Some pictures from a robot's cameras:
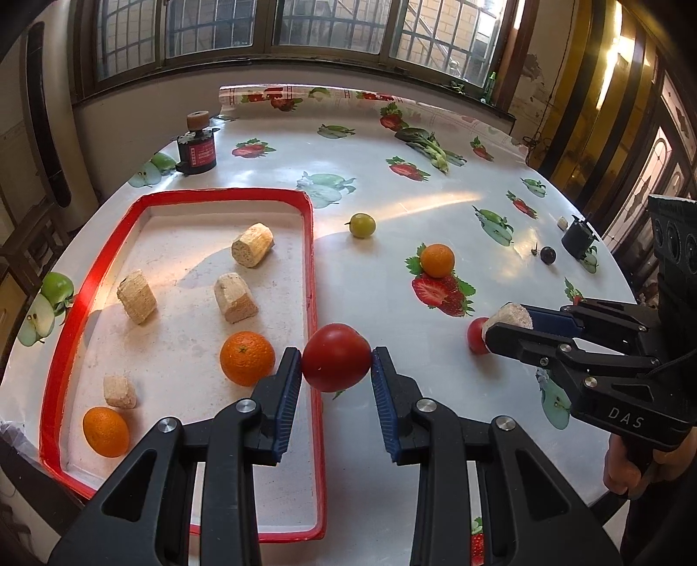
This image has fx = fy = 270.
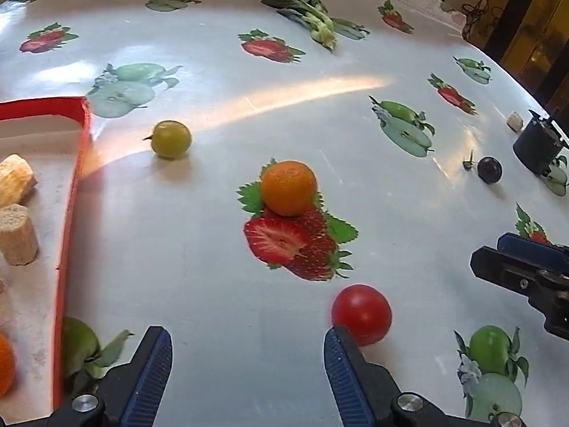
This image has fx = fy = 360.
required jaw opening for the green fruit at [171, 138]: 0.03 m
